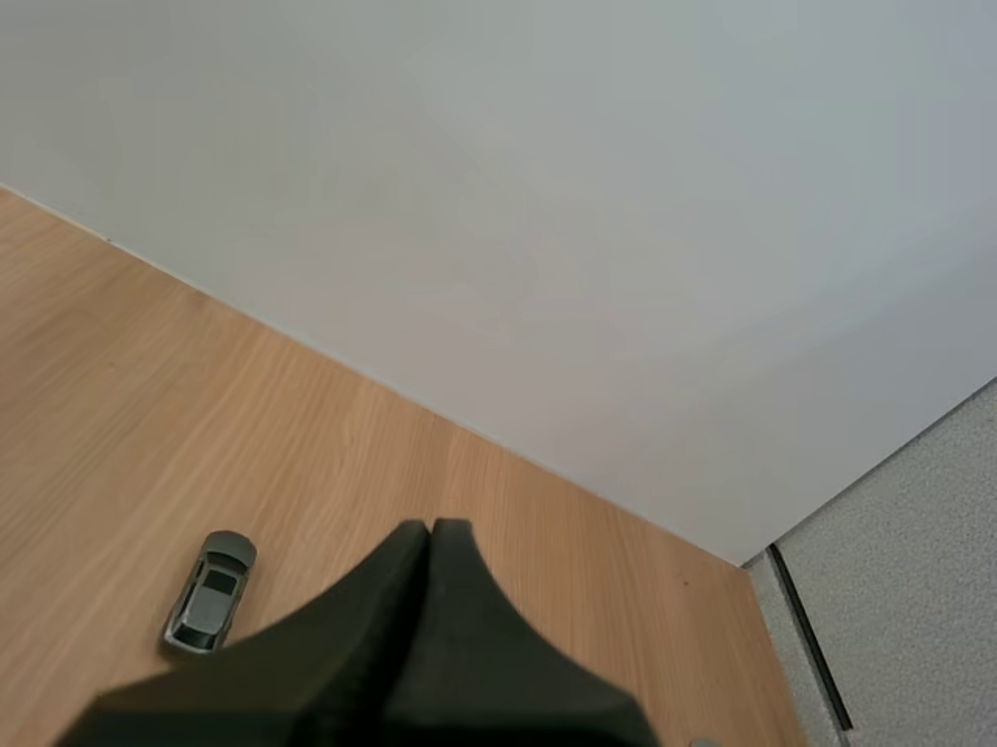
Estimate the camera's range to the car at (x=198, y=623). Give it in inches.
around 10.3 in
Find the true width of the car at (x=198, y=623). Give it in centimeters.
around 2.4 cm
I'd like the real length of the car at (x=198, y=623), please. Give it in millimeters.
around 63 mm
